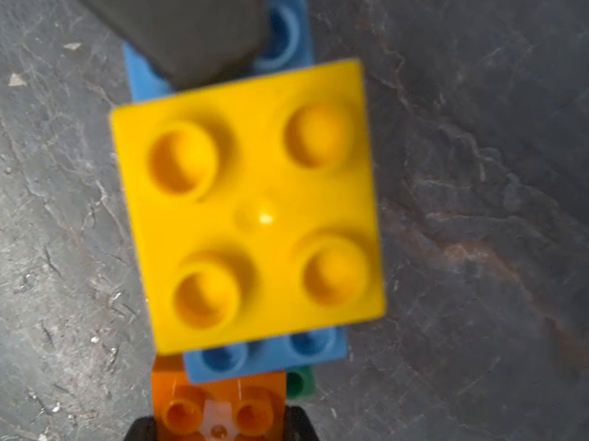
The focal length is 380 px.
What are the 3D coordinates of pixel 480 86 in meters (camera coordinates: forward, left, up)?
(0.161, -0.066, 0.046)

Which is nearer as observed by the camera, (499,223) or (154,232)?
(154,232)

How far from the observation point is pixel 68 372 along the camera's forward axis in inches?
5.41

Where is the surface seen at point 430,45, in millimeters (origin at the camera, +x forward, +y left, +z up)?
(155, -47, 59)

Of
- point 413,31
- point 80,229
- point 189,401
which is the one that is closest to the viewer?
point 189,401

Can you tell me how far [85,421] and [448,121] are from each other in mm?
183

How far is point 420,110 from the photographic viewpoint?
157mm

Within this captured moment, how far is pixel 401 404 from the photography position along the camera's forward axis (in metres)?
0.17

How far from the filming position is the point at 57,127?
127mm

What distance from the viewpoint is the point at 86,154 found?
0.427 feet

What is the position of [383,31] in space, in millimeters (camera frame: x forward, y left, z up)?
(150, -30, 64)

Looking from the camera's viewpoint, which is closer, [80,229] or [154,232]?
[154,232]

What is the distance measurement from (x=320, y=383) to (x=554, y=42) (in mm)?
148

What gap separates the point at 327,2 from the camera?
0.14 meters

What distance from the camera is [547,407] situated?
0.18 meters

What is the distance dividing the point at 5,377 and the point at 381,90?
183 mm

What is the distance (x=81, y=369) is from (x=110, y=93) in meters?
0.10

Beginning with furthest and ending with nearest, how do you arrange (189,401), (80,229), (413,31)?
(413,31)
(80,229)
(189,401)

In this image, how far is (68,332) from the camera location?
0.445 ft

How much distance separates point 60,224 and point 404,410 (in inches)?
6.24

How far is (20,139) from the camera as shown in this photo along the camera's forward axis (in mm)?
124

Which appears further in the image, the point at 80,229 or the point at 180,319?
the point at 80,229

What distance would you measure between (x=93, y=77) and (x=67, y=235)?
57 mm
